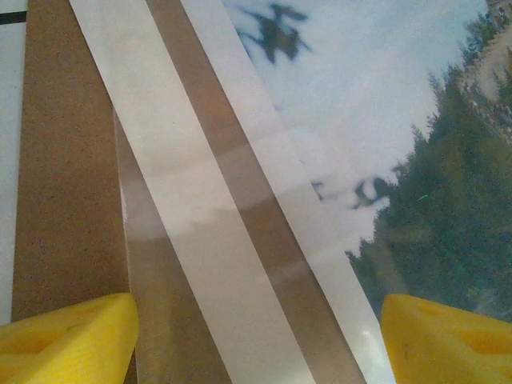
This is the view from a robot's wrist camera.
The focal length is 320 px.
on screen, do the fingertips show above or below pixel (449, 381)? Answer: above
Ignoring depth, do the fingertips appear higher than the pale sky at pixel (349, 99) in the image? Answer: no
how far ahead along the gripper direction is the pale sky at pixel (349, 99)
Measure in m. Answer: 0.071 m
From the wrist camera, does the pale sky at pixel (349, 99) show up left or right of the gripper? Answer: right
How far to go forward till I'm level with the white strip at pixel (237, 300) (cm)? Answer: 1.0 cm
